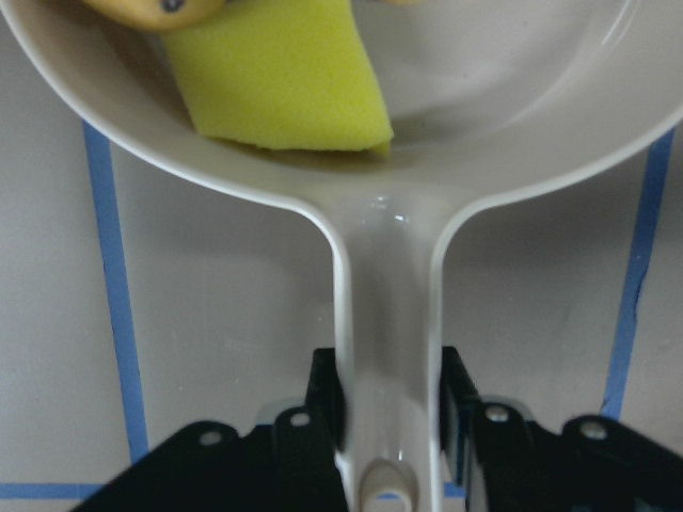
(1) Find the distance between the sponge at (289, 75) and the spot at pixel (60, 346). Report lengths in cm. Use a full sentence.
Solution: Measured in 3D, the distance from the sponge at (289, 75) to the spot at pixel (60, 346) is 16.6 centimetres.
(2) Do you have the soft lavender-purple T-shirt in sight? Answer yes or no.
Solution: No
